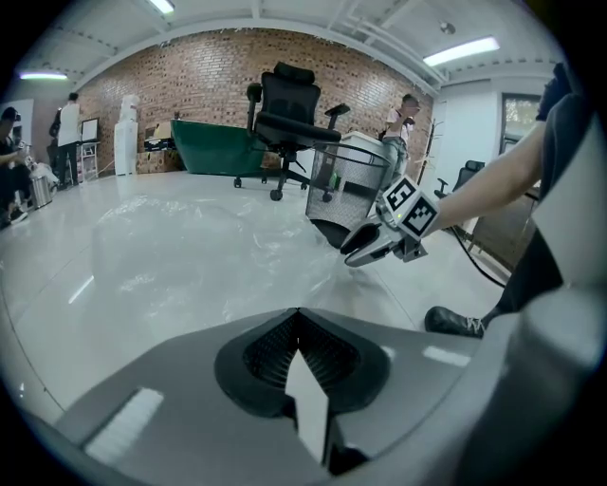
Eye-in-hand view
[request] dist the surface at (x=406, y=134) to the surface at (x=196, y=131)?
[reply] 2.53 m
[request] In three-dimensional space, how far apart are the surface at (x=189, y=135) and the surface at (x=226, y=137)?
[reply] 0.42 m
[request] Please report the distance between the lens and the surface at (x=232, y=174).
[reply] 1.47 m
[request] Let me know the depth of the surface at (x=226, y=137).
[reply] 1.19 m
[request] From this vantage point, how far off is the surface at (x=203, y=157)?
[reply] 1.26 m
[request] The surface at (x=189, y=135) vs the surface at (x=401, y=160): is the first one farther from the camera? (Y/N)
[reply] N
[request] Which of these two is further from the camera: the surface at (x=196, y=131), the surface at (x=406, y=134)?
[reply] The surface at (x=406, y=134)
